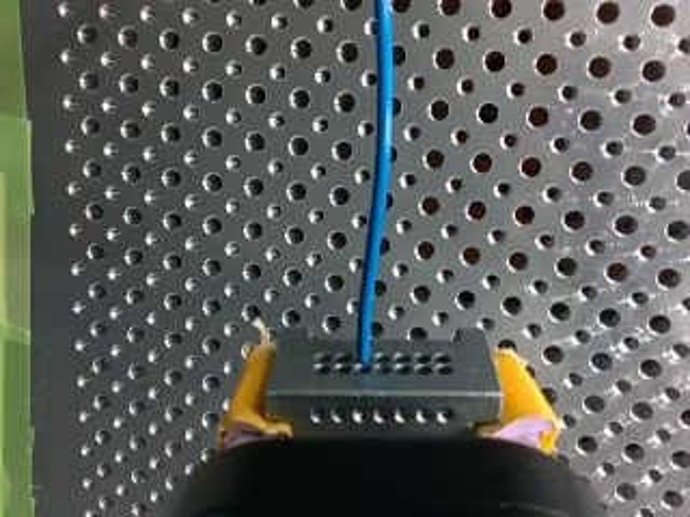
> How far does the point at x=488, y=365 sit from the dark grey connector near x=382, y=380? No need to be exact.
2 cm
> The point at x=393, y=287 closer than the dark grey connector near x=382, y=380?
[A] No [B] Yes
[A] No
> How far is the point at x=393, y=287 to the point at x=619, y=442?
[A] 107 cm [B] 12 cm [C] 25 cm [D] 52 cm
[B] 12 cm
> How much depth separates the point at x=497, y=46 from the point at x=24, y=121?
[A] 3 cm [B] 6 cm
[B] 6 cm
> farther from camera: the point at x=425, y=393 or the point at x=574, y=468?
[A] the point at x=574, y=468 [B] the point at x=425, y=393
[A] the point at x=574, y=468
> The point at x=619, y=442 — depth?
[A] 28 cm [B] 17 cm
[A] 28 cm
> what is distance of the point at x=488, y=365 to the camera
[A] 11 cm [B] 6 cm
[A] 11 cm
